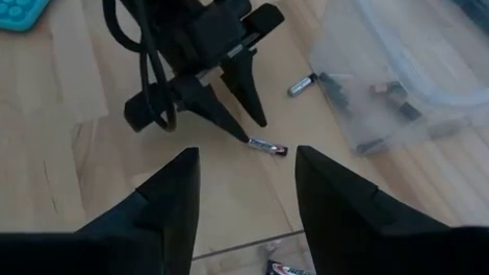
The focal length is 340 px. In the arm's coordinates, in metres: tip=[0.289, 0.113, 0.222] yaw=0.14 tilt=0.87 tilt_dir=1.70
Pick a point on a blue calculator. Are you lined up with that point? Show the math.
Blue calculator: pixel (1, 0)
Where the gripper would land if lowered straight down: (220, 243)
Offset right in the picture ≈ -0.274 m
Offset up in the picture ≈ 0.277 m
Picture right, in the arm's axes = (cos(yaw), sin(yaw)) = (cos(0.14), sin(0.14)) = (0.990, 0.140)
Picture up, in the arm's axes = (-sin(yaw), cos(yaw)) = (-0.140, 0.990)
Move = offset right × picture right + offset up × picture up = -0.274 × (0.990, 0.140) + 0.277 × (-0.140, 0.990) = (-0.310, 0.236) m
Target = tip + move = (0.289, 0.113) + (-0.310, 0.236) = (-0.021, 0.349) m
Length of the move = √((-0.310)² + 0.236²) = 0.390 m
Lined up (within 0.02 m)? 0.390 ≥ 0.02, so no
